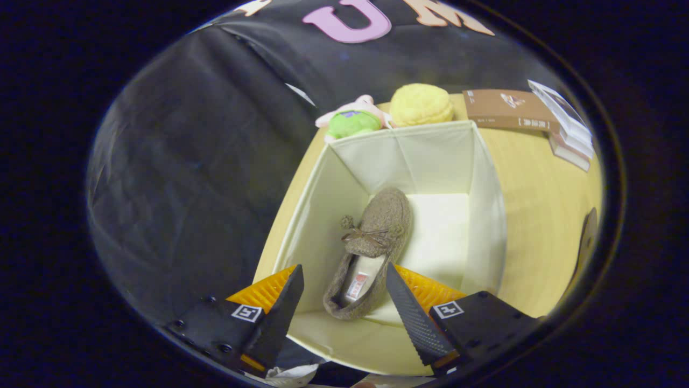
how far is it the spot at pixel (426, 196) to the grey-brown woolly shoe at (377, 237)
Give it in cm. Use a full sentence.
From the spot at pixel (426, 196) to the grey-brown woolly shoe at (377, 237) it is 12.5 centimeters.

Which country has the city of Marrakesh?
Marrakesh is in Morocco.

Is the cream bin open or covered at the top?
The cream bin is open at the top.

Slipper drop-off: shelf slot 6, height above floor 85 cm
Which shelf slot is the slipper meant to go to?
It is meant to go to shelf slot 6.

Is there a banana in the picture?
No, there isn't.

Please compute the straight-line distance between the open cream fabric storage box at (487, 205) and the spot at pixel (475, 111). Give it in cm. Use a full sentence.
The 3D distance between the open cream fabric storage box at (487, 205) and the spot at pixel (475, 111) comes to 33.9 centimeters.

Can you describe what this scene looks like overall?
A two-jawed gripper with orange and black fingers reaches toward a pale bin on a light wooden surface, with a woolly slipper lying in it. Soft, colourful items and some book-like objects sit around the far side. Dark fabric hangs behind, with large pastel letters at the top.

